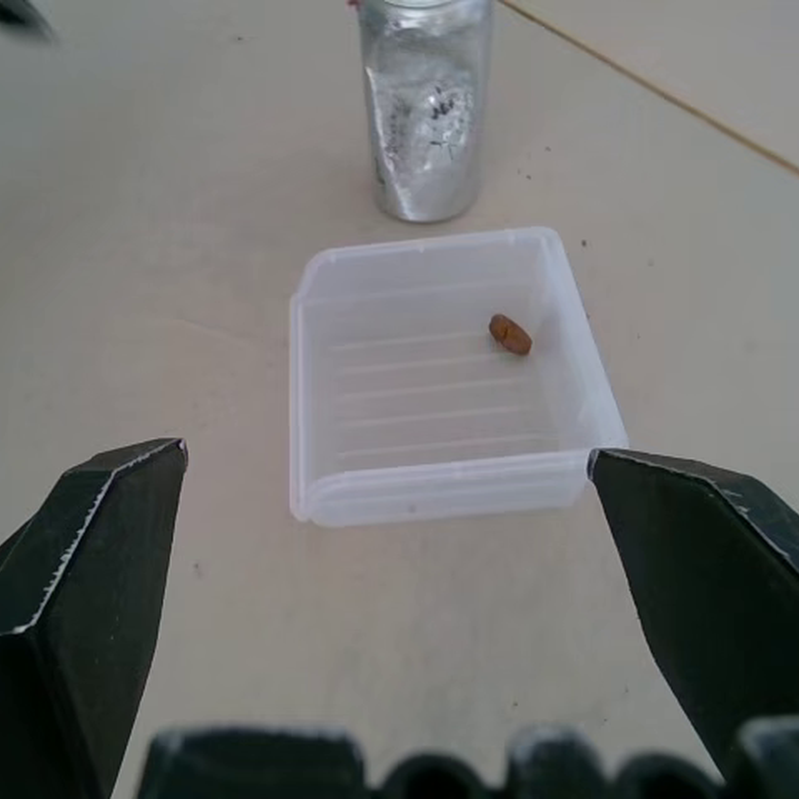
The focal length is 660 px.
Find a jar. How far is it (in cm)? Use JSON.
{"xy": [428, 49], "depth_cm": 25.5}
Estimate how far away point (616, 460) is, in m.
0.096
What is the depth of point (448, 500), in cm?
22.2
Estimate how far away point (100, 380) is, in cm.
28.6
